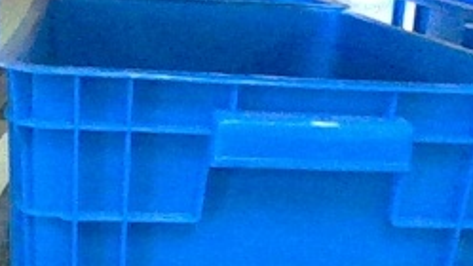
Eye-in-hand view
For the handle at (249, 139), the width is 2.8 centimetres.
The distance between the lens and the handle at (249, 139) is 38.2 centimetres.
